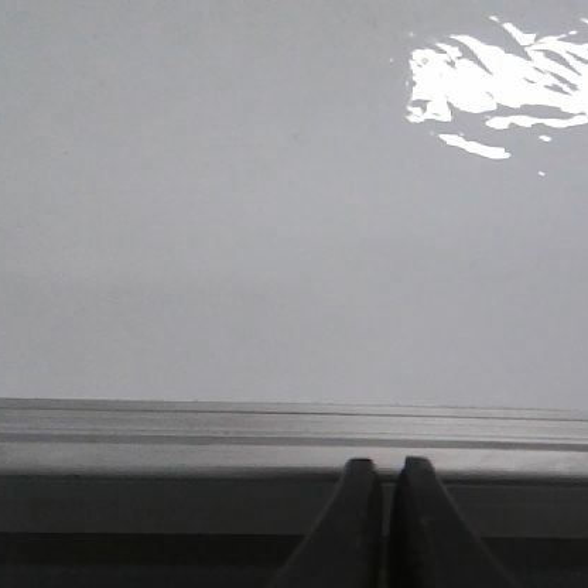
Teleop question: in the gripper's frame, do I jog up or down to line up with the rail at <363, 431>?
down
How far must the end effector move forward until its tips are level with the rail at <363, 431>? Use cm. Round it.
around 6 cm
